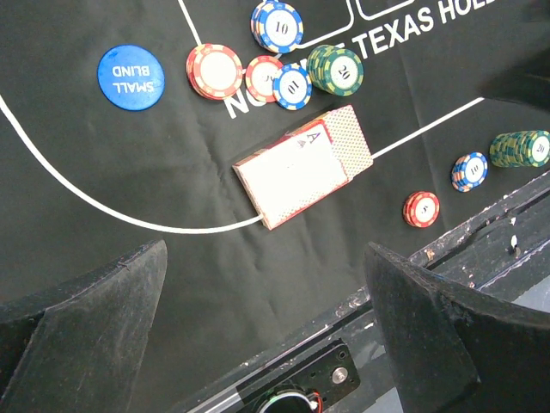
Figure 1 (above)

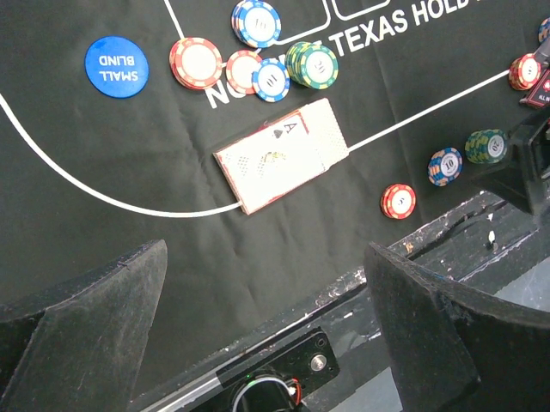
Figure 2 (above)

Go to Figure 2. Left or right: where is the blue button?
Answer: left
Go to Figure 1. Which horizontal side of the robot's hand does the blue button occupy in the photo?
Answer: left
